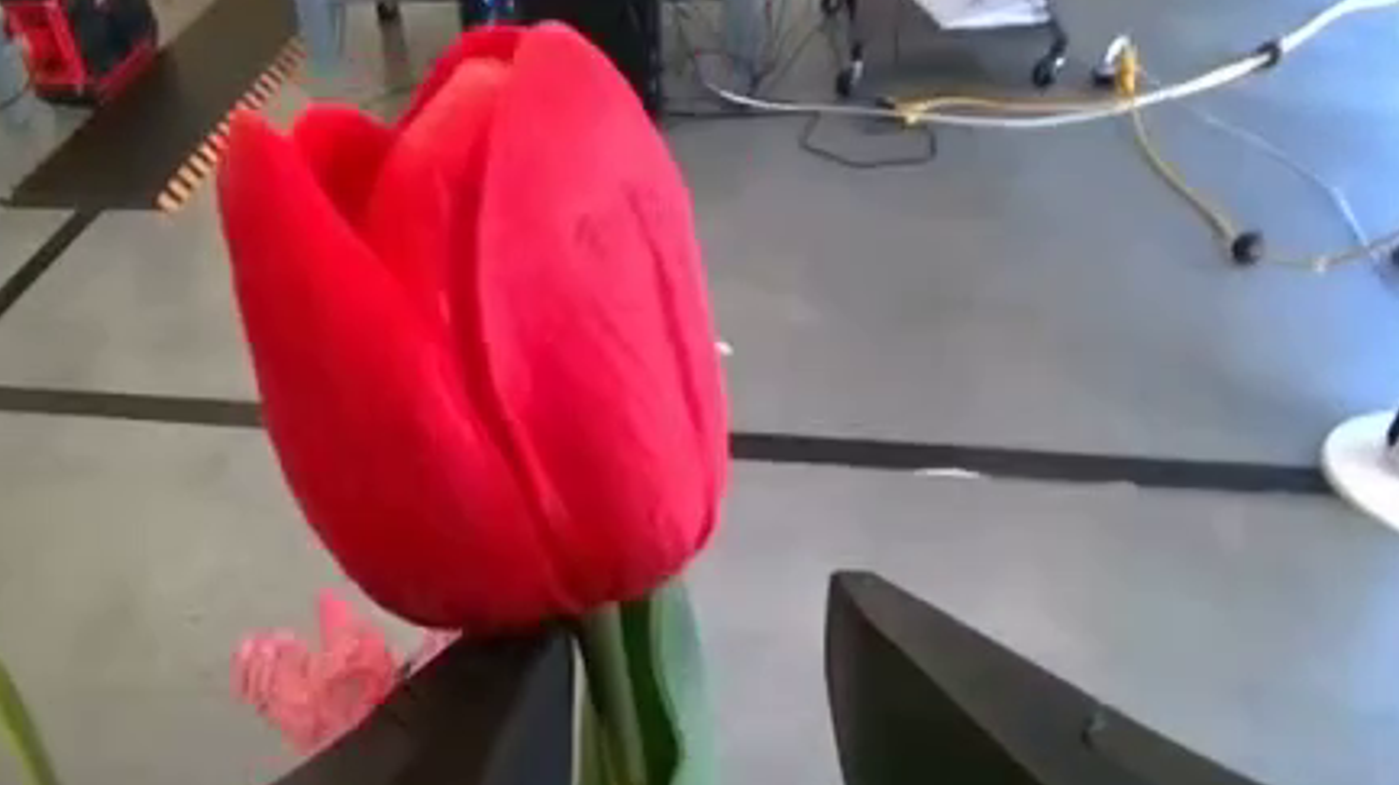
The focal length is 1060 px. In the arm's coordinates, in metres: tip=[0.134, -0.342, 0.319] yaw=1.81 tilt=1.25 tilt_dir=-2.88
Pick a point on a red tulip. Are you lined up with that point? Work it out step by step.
Red tulip: at (479, 334)
Spot straight below the gripper: (691, 633)
Error right in the image ≈ -0.017 m
Error up in the image ≈ -0.001 m
Image right, in the arm's axes = (cos(yaw), sin(yaw)) = (cos(1.81), sin(1.81)) = (-0.237, 0.972)
Image up, in the arm's axes = (-sin(yaw), cos(yaw)) = (-0.972, -0.237)
Move = error right × image right + error up × image up = -0.017 × (-0.237, 0.972) + (-0.001) × (-0.972, -0.237) = (0.005, -0.016) m
Target = tip + move = (0.134, -0.342) + (0.005, -0.016) = (0.139, -0.358) m
Distance to move = √(0.005² + (-0.016)²) = 0.017 m
Lined up (within 0.02 m)? 0.017 < 0.02, so yes
